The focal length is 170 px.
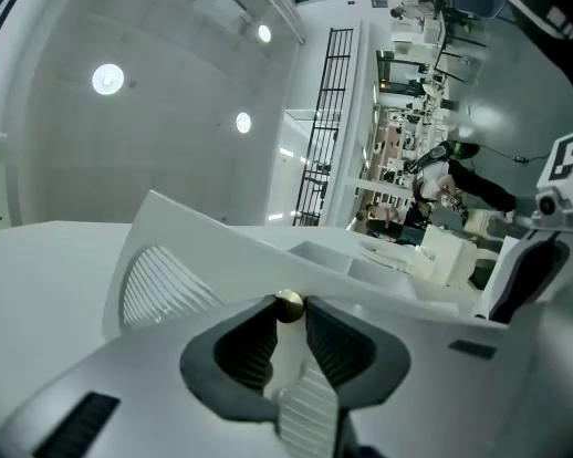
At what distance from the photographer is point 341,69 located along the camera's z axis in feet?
12.589

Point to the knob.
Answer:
(289,305)

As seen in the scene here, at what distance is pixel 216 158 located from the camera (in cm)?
478.4

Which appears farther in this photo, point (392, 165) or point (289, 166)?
point (289, 166)

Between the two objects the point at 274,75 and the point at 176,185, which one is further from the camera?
the point at 274,75

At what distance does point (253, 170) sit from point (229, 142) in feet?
4.141

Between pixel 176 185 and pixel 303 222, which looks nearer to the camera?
pixel 176 185

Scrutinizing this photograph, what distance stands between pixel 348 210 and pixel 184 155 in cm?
543.7

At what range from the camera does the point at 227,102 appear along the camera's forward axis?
4292 mm

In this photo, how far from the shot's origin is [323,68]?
4.102 meters

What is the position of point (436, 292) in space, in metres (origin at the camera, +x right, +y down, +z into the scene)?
(0.828, 0.375, 0.721)

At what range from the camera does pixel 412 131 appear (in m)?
3.705

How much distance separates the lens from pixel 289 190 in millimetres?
6330

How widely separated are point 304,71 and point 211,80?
10.609 ft

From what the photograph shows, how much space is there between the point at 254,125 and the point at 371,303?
6.335 m

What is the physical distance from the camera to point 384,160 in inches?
171.17

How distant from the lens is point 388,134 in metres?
4.096

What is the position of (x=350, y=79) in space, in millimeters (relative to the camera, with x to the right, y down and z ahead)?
(1940, -4538, 3747)
